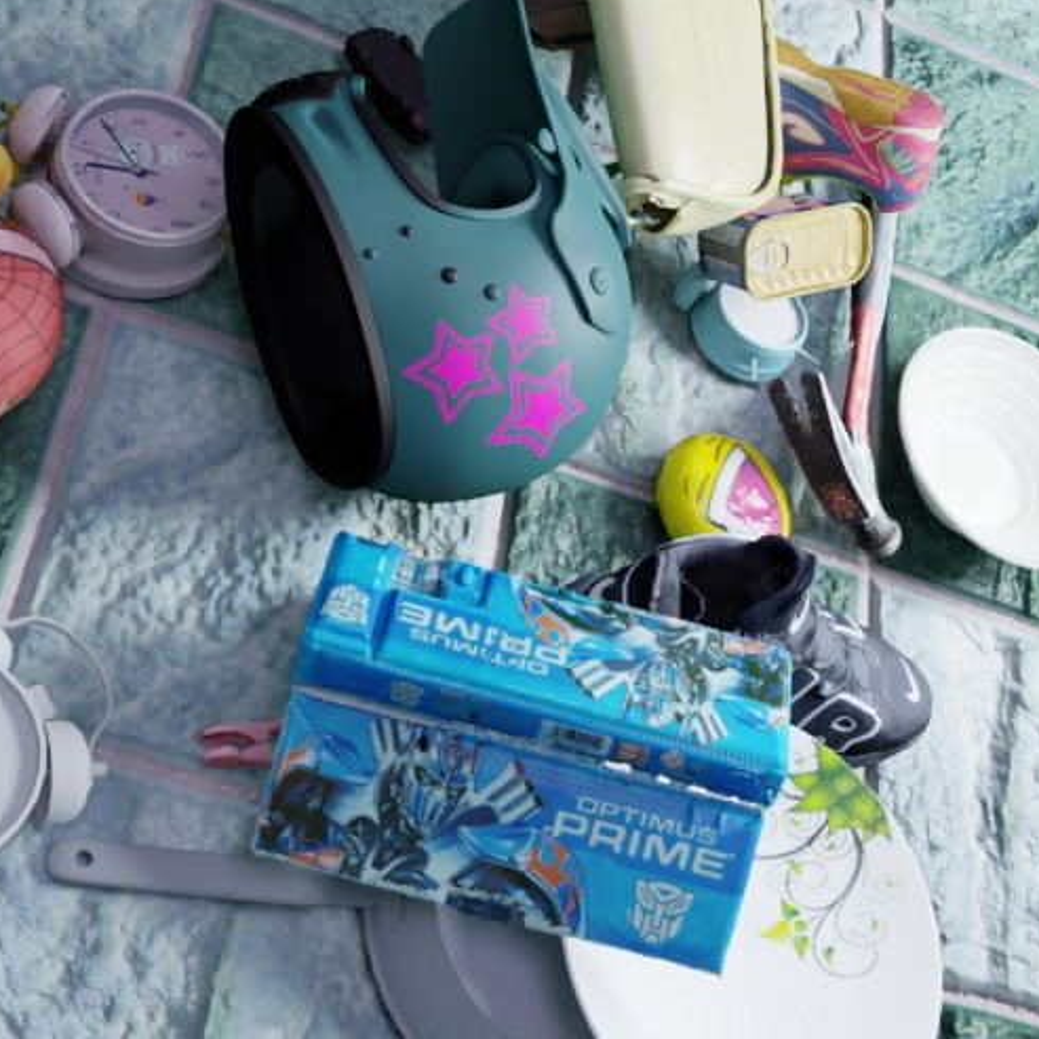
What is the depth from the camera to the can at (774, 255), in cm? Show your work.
Edge pixels: (698, 256), (872, 238)
True size across the view ≈ 11.1 cm
Size in the image = √((872 − 698)² + (256 − 238)²) = 175 px
Focal length ≈ 1930 px
Distance from the camera = focal length × true size ÷ size in the image = 1930 × 11.1 ÷ 175 = 122.4 cm
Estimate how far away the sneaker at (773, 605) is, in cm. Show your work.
Edge pixels: (652, 549), (928, 723)
True size across the view ≈ 18.2 cm
Size in the image = √((928 − 652)² + (723 − 549)²) = 326 px
Distance from the camera = focal length × true size ÷ size in the image = 1930 × 18.2 ÷ 326 = 107.7 cm
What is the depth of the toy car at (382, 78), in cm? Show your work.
Edge pixels: (367, 28), (427, 142)
True size across the view ≈ 8.3 cm
Size in the image = √((427 − 367)² + (142 − 28)²) = 129 px
Distance from the camera = focal length × true size ÷ size in the image = 1930 × 8.3 ÷ 129 = 124.2 cm
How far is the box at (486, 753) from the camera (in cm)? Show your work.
Edge pixels: (292, 668), (775, 794)
True size across the view ≈ 24.3 cm
Size in the image = √((775 − 292)² + (794 − 668)²) = 499 px
Distance from the camera = focal length × true size ÷ size in the image = 1930 × 24.3 ÷ 499 = 94.0 cm
